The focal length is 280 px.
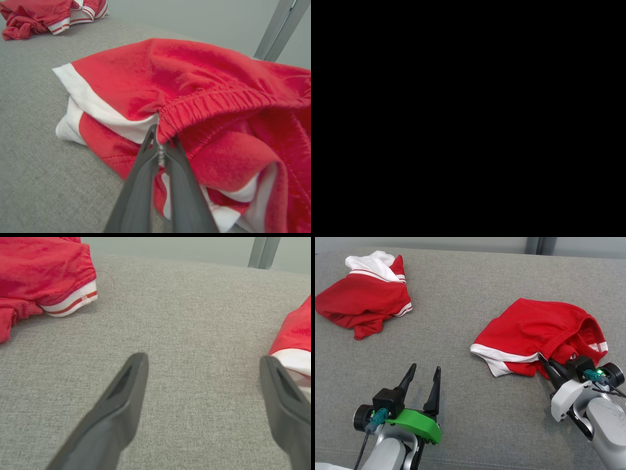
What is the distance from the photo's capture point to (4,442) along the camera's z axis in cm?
17.7

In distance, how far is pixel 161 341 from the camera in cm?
24.5

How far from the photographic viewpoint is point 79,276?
0.253 m

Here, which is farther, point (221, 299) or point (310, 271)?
point (310, 271)

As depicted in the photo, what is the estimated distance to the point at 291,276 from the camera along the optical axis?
389 mm

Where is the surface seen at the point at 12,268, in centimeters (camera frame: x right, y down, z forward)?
(-10.9, -6.5, 22.8)

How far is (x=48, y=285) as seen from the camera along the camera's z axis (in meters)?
0.241

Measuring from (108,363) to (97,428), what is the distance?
15.2 centimetres

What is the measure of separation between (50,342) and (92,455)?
0.614 ft

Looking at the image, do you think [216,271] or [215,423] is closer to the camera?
[215,423]

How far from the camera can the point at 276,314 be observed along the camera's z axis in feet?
0.941

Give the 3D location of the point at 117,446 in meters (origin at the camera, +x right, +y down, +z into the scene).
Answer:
(-0.010, 0.025, 0.079)

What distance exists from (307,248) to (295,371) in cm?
62.1

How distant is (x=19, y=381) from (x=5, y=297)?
2.85 inches

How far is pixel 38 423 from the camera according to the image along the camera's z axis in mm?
186

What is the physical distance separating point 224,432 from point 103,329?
13.6cm

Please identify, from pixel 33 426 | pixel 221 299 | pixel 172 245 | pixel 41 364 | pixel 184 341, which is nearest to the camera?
pixel 33 426

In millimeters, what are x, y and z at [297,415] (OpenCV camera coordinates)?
(38, 17, 71)

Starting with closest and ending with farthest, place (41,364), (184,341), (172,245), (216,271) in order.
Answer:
(41,364), (184,341), (216,271), (172,245)

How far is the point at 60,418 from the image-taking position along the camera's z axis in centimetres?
18.9

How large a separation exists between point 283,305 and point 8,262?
27.1 centimetres

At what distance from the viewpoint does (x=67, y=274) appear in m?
0.248

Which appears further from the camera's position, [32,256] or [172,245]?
[172,245]
